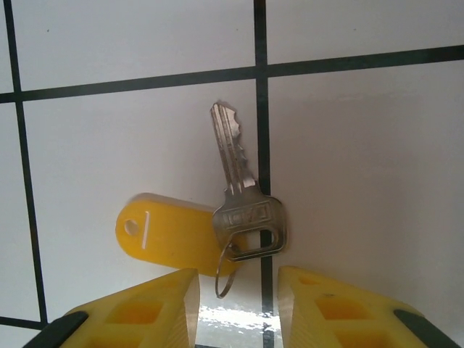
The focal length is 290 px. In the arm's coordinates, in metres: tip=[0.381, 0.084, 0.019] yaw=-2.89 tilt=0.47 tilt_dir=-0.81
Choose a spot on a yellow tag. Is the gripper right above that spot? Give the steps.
Yellow tag: pixel (163, 235)
Going straight down, the gripper lands at: (243, 273)
Gap right in the picture ≈ -0.029 m
Gap up in the picture ≈ 0.014 m
Picture right, in the arm's axes = (cos(yaw), sin(yaw)) = (cos(-2.89), sin(-2.89)) = (-0.969, -0.249)
Picture up, in the arm's axes = (-sin(yaw), cos(yaw)) = (0.249, -0.969)
Move = gap right × picture right + gap up × picture up = -0.029 × (-0.969, -0.249) + 0.014 × (0.249, -0.969) = (0.032, -0.006) m
Target = tip + move = (0.381, 0.084) + (0.032, -0.006) = (0.413, 0.078) m
Distance to move = √(0.032² + (-0.006)²) = 0.033 m
Lined up (within 0.02 m)? 0.033 ≥ 0.02, so no
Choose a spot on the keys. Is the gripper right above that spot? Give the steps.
Keys: pixel (243, 196)
Going straight down, the gripper lands at: (243, 273)
Gap right in the picture ≈ 0.001 m
Gap up in the picture ≈ 0.028 m
Picture right, in the arm's axes = (cos(yaw), sin(yaw)) = (cos(-2.89), sin(-2.89)) = (-0.969, -0.249)
Picture up, in the arm's axes = (-sin(yaw), cos(yaw)) = (0.249, -0.969)
Move = gap right × picture right + gap up × picture up = 0.001 × (-0.969, -0.249) + 0.028 × (0.249, -0.969) = (0.006, -0.027) m
Target = tip + move = (0.381, 0.084) + (0.006, -0.027) = (0.387, 0.057) m
Distance to move = √(0.006² + (-0.027)²) = 0.028 m
Lined up (within 0.02 m)? 0.028 ≥ 0.02, so no
